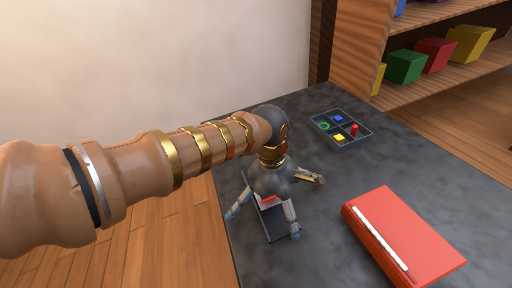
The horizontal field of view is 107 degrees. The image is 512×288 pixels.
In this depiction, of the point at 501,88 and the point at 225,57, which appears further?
the point at 501,88

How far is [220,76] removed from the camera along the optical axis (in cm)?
136.9

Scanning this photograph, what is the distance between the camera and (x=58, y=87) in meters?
1.090

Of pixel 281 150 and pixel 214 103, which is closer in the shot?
pixel 281 150

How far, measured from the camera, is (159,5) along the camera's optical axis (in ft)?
3.357

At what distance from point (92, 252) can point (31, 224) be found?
185.6 centimetres

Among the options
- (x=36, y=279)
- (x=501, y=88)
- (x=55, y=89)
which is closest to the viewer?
(x=55, y=89)

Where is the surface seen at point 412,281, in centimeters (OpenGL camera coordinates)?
(29.3, -25.8, -35.7)

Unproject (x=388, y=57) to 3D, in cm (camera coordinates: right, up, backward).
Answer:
(98.7, 64.4, -141.7)

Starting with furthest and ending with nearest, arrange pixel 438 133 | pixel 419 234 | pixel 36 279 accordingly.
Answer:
1. pixel 438 133
2. pixel 36 279
3. pixel 419 234

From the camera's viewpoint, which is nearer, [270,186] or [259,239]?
[270,186]

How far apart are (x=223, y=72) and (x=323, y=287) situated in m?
1.309

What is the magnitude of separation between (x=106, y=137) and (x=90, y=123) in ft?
0.437

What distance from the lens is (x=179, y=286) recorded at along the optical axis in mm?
1183

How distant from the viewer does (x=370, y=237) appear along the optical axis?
0.427 m

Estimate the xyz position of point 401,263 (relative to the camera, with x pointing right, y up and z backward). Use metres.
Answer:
(0.271, -0.222, -0.354)

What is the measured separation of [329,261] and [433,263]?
0.195 metres

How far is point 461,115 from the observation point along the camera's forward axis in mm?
1874

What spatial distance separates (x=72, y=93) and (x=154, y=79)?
18.09 inches

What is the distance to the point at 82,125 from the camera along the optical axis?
1.255 meters

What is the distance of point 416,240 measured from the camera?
1.328ft

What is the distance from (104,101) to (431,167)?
1.669m

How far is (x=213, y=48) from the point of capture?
48.88 inches
